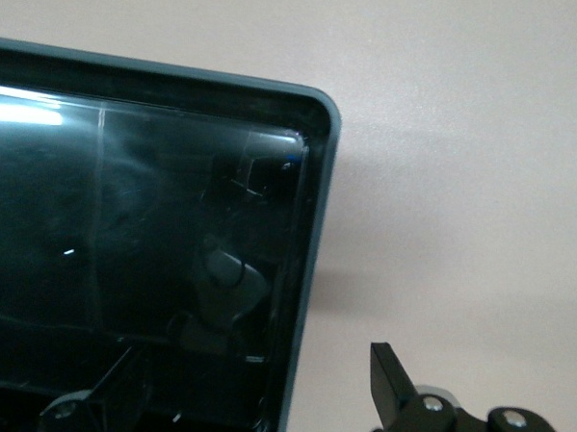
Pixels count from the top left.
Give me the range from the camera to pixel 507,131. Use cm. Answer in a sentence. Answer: Along the camera's viewing axis, pixel 507,131 is 24.1 centimeters out.
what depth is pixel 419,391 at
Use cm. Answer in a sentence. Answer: Pixel 419,391 is at a depth of 27.7 centimeters.
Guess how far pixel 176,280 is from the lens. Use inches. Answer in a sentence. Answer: From the lens, pixel 176,280 is about 10.6 inches away.
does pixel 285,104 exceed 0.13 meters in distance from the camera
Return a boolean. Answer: true
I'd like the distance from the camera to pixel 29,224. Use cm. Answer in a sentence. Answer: The depth of pixel 29,224 is 26.6 centimeters.
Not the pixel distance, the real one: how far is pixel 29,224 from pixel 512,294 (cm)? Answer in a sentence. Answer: Pixel 29,224 and pixel 512,294 sit about 34.9 centimeters from each other.
